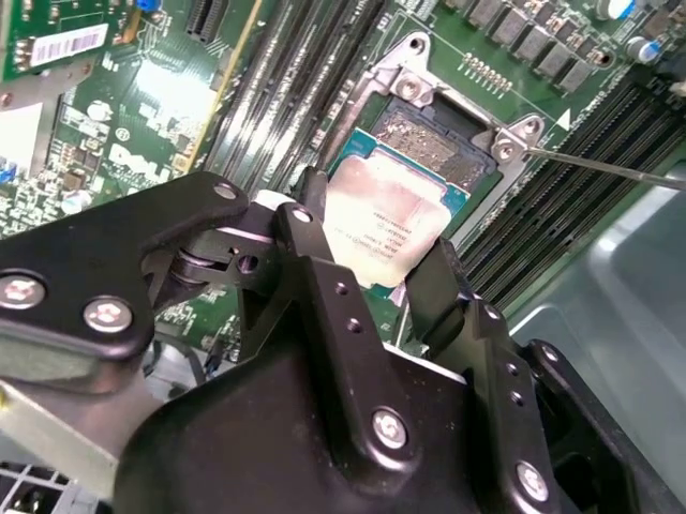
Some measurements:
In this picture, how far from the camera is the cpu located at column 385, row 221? about 6 inches
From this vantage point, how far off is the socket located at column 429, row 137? about 7 inches
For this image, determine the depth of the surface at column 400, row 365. about 3 inches
